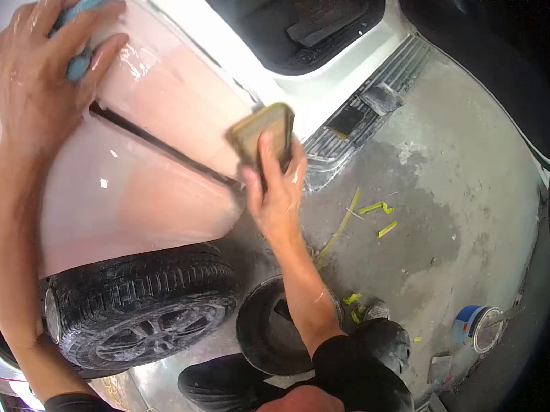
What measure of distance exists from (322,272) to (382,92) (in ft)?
2.277

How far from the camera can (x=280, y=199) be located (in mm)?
283

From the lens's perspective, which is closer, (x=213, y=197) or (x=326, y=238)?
(x=213, y=197)

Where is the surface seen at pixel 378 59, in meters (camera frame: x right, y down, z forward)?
(0.328, -0.426, 0.459)

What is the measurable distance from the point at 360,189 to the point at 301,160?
2.254 ft

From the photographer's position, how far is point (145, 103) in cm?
15.7

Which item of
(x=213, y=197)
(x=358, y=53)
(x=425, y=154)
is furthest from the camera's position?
(x=425, y=154)

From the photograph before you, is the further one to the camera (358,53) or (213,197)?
(358,53)

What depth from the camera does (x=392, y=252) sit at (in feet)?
2.430

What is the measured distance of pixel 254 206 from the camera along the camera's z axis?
12.12 inches

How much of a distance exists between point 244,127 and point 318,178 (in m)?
0.339

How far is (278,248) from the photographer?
0.325 metres

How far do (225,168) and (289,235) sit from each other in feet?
0.463

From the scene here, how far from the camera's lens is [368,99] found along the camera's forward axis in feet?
1.804

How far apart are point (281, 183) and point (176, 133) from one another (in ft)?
0.485

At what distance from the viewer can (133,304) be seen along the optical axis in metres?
0.330

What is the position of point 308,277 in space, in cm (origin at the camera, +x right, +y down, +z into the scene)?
(5.9, 12.0, 34.1)

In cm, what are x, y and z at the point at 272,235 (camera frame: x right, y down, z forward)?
(-0.4, 4.4, 31.5)

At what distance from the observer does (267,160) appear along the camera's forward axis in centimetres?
26.7

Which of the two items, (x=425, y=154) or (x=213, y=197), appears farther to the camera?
(x=425, y=154)

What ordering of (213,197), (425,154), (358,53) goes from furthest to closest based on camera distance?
1. (425,154)
2. (358,53)
3. (213,197)

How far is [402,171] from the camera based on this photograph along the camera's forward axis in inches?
32.34

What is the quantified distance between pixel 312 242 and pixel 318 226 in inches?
3.04
